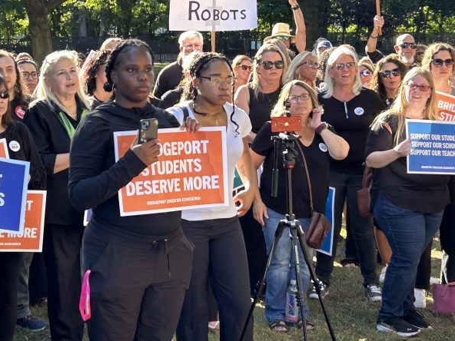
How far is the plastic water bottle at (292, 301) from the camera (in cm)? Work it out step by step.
Endpoints: (292, 279), (291, 322)
Actual span ≈ 35.2 cm
Apparent span = √((292 - 291)² + (322 - 279)²) = 43 px
Focal length ≈ 800 px
Distance = focal length × actual span / apparent span = 800 × 35.2 / 43 = 654.9 cm
